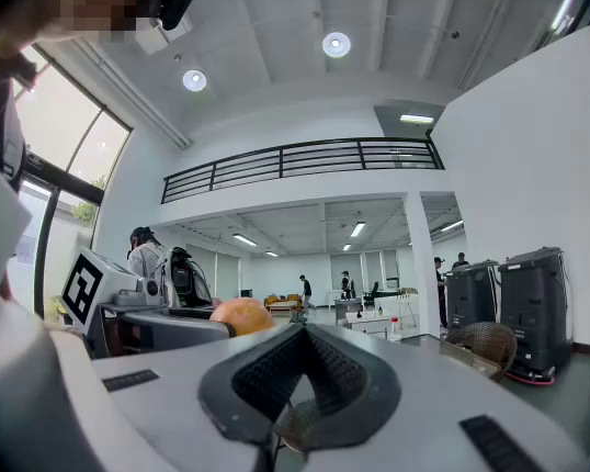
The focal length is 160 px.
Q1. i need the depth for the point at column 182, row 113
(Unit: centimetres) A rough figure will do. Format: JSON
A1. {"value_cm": 342}

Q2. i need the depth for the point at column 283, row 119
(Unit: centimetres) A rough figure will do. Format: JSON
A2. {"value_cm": 316}

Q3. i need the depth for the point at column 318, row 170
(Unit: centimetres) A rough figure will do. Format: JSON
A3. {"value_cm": 272}

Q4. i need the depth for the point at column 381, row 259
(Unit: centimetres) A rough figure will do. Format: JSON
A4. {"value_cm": 524}

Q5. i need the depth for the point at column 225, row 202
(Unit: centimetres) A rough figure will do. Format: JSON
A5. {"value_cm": 266}

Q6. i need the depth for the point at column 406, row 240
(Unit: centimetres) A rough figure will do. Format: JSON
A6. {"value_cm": 513}

